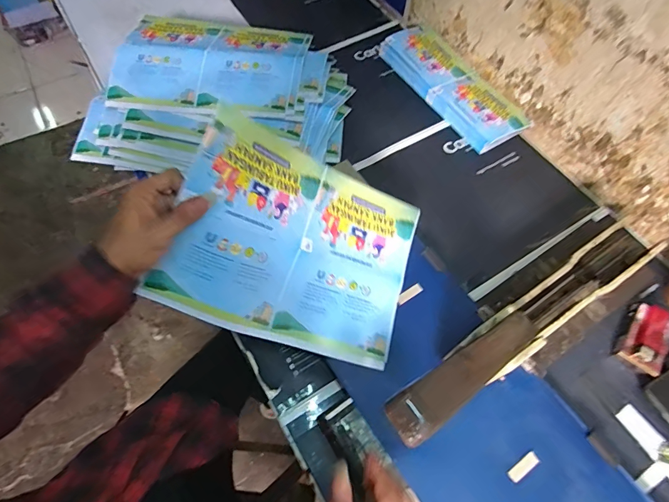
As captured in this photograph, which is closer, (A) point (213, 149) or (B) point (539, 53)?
(A) point (213, 149)

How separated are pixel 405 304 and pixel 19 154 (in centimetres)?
198.4

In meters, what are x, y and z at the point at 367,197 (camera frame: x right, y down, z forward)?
(0.043, -0.070, 0.514)

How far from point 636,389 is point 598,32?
48.7 cm

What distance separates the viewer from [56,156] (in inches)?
67.70

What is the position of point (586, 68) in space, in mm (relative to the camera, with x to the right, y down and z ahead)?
(376, -272, 585)

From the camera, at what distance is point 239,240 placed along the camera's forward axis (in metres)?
0.420

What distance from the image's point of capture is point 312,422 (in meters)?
0.479

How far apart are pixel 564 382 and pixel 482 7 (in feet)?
2.054

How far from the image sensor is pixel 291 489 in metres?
0.616

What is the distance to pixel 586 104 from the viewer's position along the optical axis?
60.9cm

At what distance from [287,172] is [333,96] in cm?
29.3

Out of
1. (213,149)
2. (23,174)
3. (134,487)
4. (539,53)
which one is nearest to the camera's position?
(213,149)

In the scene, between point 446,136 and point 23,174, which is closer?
point 446,136

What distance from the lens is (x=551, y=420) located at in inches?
18.11

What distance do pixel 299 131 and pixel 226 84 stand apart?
15.1 cm

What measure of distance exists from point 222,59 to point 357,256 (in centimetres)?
41.6

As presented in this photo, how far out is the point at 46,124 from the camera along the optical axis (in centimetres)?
188.9

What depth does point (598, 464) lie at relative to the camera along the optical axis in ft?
1.434

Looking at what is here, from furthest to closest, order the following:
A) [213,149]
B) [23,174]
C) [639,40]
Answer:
[23,174], [639,40], [213,149]

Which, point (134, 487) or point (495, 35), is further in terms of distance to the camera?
point (495, 35)

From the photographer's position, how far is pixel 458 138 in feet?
2.307

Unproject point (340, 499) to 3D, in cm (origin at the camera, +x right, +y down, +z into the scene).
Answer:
(0.5, 19.8, 31.3)
